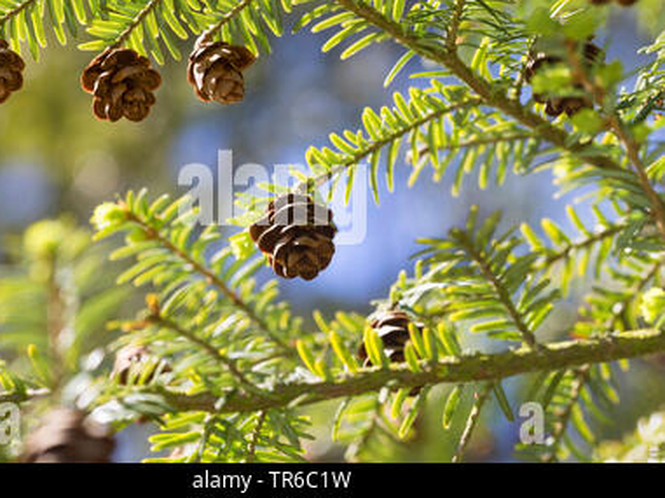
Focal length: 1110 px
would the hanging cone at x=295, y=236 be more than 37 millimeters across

No.

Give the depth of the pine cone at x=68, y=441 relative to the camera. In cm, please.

20.7

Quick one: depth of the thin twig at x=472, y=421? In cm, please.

24.3

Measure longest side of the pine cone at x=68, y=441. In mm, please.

17

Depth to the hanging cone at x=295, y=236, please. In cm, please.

24.2

